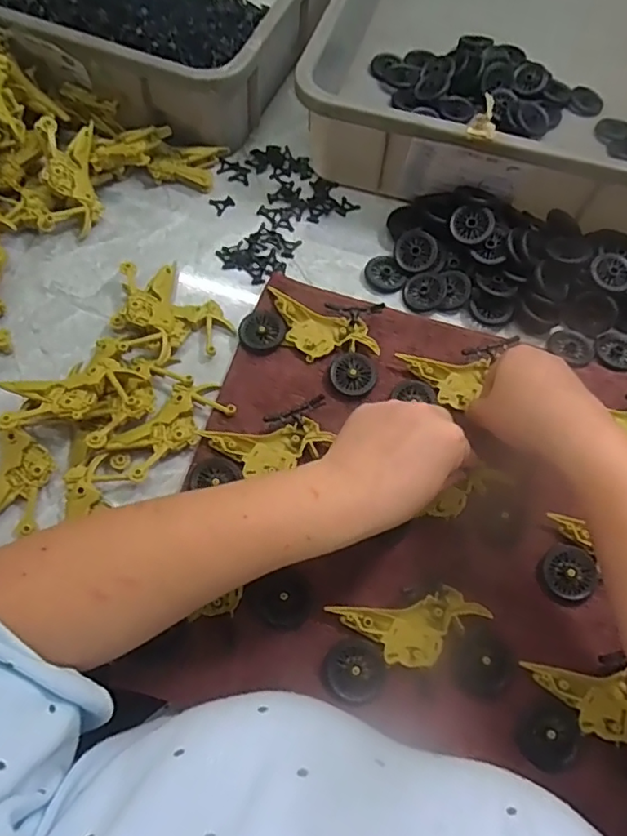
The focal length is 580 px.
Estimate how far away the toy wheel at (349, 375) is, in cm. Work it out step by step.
Endpoints: (327, 375), (377, 375)
Real span ≈ 4.0 cm
Apparent span = 377 - 327 = 50 px
Depth = focal length * real span / apparent span = 580 * 4.0 / 50 = 46.4 cm
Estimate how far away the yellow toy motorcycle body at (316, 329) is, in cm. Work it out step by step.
Endpoints: (276, 310), (379, 347)
Real span ≈ 9.2 cm
Apparent span = sqrt((379 - 276)^2 + (347 - 310)^2) = 109 px
Depth = focal length * real span / apparent span = 580 * 9.2 / 109 = 49.0 cm
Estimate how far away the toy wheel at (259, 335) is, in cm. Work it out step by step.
Endpoints: (237, 331), (286, 331)
Real span ≈ 4.1 cm
Apparent span = 286 - 237 = 49 px
Depth = focal length * real span / apparent span = 580 * 4.1 / 49 = 48.5 cm
